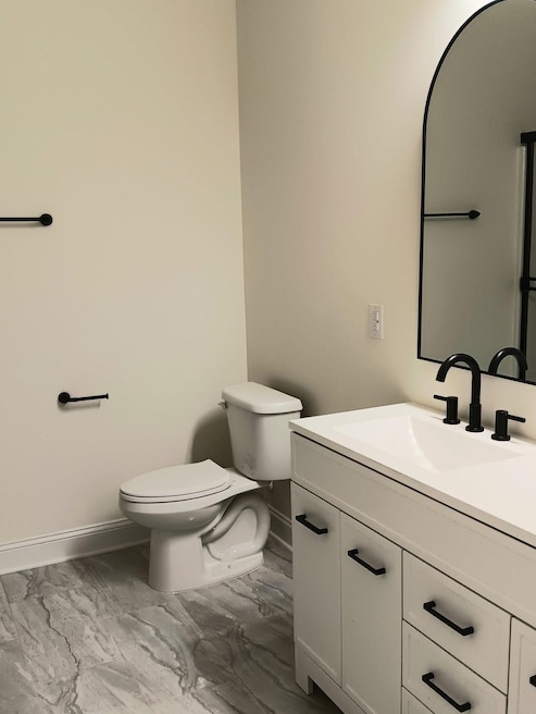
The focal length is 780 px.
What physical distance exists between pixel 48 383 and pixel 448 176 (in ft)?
5.91

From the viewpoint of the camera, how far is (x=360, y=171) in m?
2.60

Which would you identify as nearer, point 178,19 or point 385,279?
point 385,279

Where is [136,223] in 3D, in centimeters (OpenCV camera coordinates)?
(-55, -55, 326)

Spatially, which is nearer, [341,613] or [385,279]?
[341,613]

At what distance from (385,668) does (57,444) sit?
1834 millimetres

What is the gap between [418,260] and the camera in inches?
93.1

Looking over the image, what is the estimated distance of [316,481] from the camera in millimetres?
2099

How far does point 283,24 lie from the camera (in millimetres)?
2982

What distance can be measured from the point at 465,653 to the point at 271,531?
6.35 feet

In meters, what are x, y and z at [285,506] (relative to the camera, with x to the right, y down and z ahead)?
(0.08, 0.64, 3.33)

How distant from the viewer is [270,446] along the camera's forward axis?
2965mm

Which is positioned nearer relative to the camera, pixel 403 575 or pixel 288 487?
pixel 403 575

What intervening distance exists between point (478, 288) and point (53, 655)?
1.76 m

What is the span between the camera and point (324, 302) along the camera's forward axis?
9.44 ft

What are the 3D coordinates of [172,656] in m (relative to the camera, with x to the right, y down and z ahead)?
(-0.31, 0.97, 2.48)

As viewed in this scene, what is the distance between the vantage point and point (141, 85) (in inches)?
127

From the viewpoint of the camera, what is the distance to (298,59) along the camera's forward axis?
2905 mm

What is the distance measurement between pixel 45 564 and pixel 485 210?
2276 mm

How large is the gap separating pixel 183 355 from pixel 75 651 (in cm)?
134

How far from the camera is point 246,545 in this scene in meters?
3.15

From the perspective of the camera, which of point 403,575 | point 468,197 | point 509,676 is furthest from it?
point 468,197

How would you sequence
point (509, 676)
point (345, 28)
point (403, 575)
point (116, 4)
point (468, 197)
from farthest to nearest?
point (116, 4) → point (345, 28) → point (468, 197) → point (403, 575) → point (509, 676)
